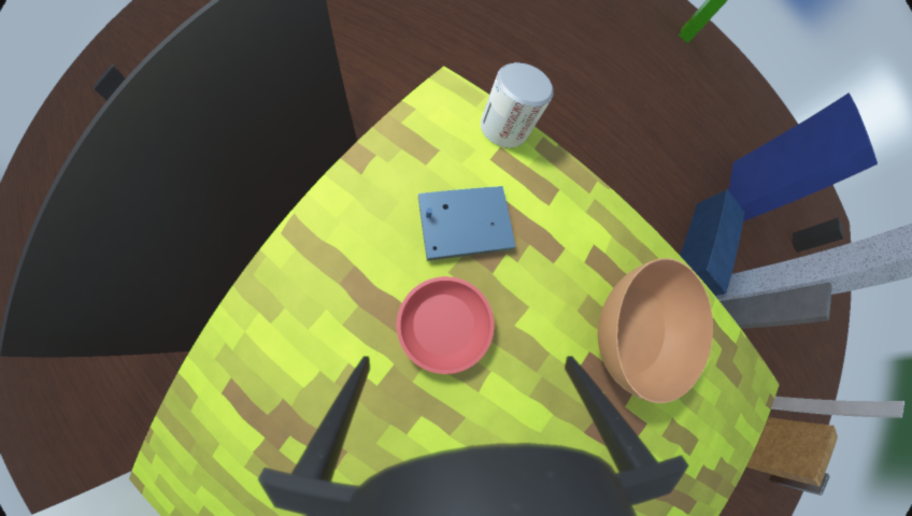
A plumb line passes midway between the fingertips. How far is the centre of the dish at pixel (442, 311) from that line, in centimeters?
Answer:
2.1
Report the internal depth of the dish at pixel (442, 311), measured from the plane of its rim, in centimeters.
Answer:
2.4
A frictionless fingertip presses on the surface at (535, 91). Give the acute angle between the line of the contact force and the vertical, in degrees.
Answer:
0
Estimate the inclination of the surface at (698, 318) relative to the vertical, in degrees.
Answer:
9
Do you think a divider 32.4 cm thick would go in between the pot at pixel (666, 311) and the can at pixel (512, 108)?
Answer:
Nope
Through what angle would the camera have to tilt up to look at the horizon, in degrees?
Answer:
76
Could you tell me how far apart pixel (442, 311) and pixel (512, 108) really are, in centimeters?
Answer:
26.1
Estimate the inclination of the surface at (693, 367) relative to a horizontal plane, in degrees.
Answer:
83
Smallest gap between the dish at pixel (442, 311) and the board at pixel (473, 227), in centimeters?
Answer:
2.7
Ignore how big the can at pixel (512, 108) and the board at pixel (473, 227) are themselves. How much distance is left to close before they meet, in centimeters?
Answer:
6.8
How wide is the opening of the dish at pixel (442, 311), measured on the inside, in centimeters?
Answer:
10.3
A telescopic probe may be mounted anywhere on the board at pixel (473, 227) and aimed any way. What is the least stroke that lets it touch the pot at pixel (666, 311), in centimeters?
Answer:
13.8
